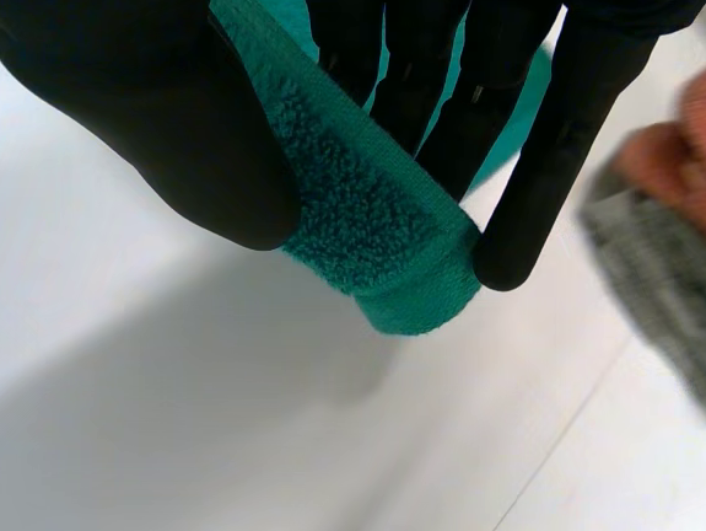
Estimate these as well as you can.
what depth is the point at (160, 470) at
Use inches. Tell me briefly.

It's about 6.9 inches away.

If you stretched a string from the point at (31, 337) straight to the point at (38, 440), how long would it be in inches? Tell me briefly.

Roughly 1.4 inches.

What's the range from the camera to the point at (31, 337) in inches? Tell me briefly.

It's about 6.8 inches away.

Distance from the point at (237, 333) to the point at (241, 401) in inches? Tell me briefly.

Estimated: 1.1 inches.

From the camera, how far is the point at (172, 323) in inches? Tell me briefly.

It's 7.7 inches away.

what depth is the point at (194, 256) at
Use inches. Tell me briefly.

Approximately 8.3 inches.

Which one is deeper in the image, the point at (38, 440) or the point at (241, 401)? Tell me briefly.

The point at (241, 401) is the farther one.

How far is the point at (194, 256) to the point at (172, 323) in inches? Tell me briefly.

Best guess: 1.2 inches.

